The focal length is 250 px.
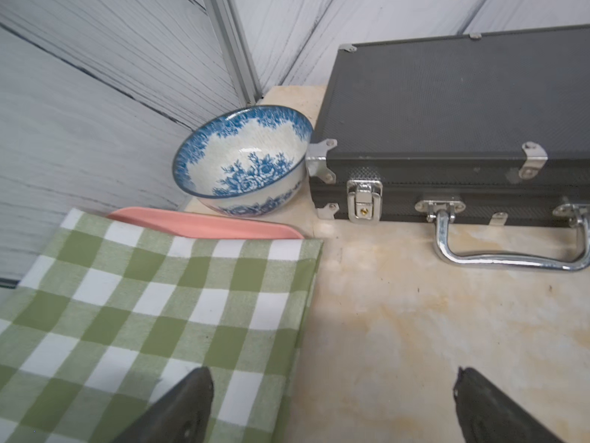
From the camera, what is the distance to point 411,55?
0.710 feet

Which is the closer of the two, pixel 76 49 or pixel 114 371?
pixel 114 371

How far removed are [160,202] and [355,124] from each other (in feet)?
0.87

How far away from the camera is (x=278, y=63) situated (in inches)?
16.32

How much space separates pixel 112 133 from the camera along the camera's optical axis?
28.3cm

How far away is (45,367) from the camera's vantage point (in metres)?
0.17

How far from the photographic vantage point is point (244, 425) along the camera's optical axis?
0.13m

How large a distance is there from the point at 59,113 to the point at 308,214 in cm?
23.3

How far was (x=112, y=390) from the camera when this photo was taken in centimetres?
15.6

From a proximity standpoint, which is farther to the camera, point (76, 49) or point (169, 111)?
point (169, 111)

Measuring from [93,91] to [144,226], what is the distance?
14.7 cm

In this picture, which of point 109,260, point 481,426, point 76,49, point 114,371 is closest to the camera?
point 481,426

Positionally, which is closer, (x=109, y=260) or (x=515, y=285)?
(x=515, y=285)

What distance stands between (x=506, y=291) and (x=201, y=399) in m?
0.18

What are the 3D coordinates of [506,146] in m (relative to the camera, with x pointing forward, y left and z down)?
(0.137, -0.126, -0.042)

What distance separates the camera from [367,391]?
0.449ft

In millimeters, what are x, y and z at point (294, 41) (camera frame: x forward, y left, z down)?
(383, -2, -253)

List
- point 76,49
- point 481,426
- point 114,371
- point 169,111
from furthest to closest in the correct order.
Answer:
point 169,111 > point 76,49 > point 114,371 > point 481,426

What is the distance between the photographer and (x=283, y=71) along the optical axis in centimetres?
42.0

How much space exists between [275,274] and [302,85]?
1.165ft

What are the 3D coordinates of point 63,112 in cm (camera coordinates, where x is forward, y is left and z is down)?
(24.6, 20.2, -9.0)

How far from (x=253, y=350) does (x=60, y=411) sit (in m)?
0.11

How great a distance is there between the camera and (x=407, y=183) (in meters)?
0.16
